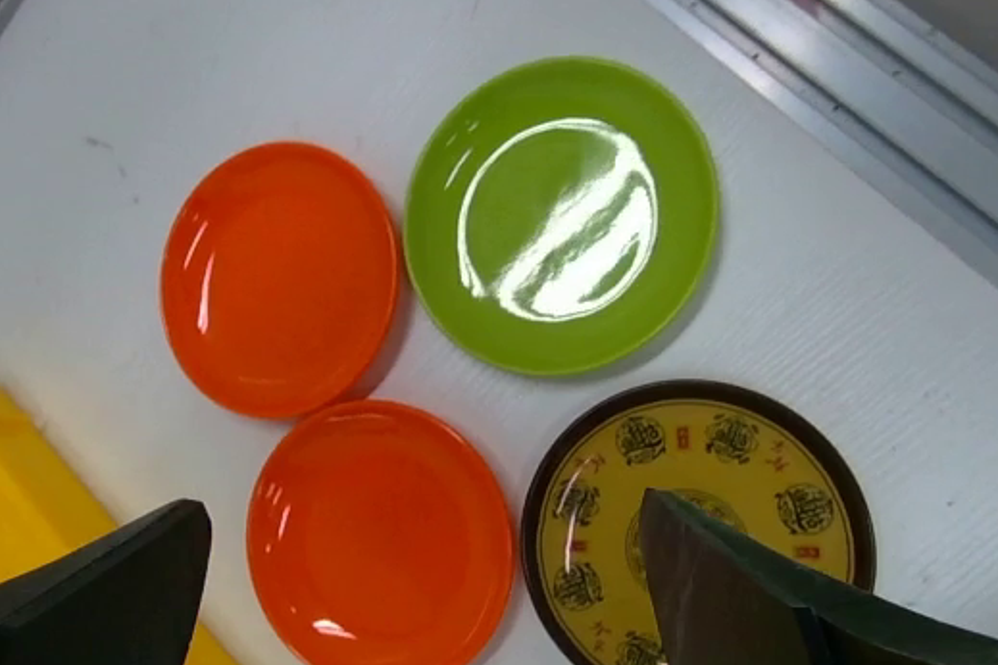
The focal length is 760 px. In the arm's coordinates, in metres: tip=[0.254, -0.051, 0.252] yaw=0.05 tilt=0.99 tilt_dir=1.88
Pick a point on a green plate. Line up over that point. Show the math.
Green plate: at (564, 197)
Going straight down, the gripper lands at: (615, 481)
Error right in the picture ≈ -0.020 m
Error up in the picture ≈ 0.138 m
Picture right, in the arm's axes = (cos(yaw), sin(yaw)) = (cos(0.05), sin(0.05)) = (0.999, 0.050)
Picture up, in the arm's axes = (-sin(yaw), cos(yaw)) = (-0.050, 0.999)
Move = error right × picture right + error up × picture up = -0.020 × (0.999, 0.050) + 0.138 × (-0.050, 0.999) = (-0.027, 0.137) m
Target = tip + move = (0.254, -0.051) + (-0.027, 0.137) = (0.227, 0.086) m
Length of the move = √((-0.027)² + 0.137²) = 0.140 m
Lined up to begin with (within 0.02 m)? 0.140 ≥ 0.02, so no
